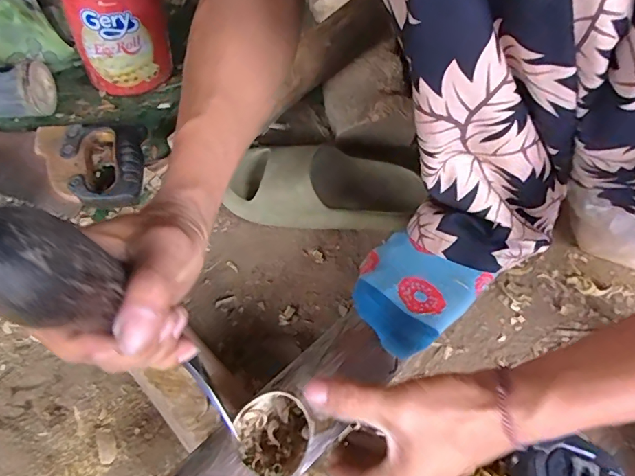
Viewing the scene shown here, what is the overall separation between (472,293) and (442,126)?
0.521ft

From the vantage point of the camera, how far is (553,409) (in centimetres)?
24.6

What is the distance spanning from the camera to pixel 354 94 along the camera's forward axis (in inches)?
24.08

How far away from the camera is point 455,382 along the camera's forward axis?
27.1 cm

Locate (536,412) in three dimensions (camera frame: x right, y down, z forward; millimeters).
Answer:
(112, 91, 248)

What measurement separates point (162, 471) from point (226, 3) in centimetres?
38.0

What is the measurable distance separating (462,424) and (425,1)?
0.21 meters

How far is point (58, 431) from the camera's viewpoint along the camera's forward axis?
381 mm

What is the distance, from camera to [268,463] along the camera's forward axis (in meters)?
0.34

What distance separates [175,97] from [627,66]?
1.734ft

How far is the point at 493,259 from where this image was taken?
0.38 m

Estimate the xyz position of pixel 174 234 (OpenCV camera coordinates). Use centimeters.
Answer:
(-7.3, -0.2, 21.9)

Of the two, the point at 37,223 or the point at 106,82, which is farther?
the point at 106,82

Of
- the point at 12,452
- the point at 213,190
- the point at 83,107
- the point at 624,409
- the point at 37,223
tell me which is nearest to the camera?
the point at 37,223

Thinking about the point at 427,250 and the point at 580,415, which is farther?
the point at 427,250

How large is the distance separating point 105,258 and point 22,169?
1.460 ft

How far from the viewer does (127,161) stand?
0.50 m

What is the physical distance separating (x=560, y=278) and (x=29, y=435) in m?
0.56

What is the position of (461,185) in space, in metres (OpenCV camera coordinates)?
(0.100, -0.037, 0.330)

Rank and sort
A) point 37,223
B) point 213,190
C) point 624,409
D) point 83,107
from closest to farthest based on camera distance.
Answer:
point 37,223
point 624,409
point 213,190
point 83,107

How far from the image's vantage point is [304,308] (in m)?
0.47

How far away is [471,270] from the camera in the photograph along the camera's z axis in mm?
380

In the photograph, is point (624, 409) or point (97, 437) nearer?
point (624, 409)
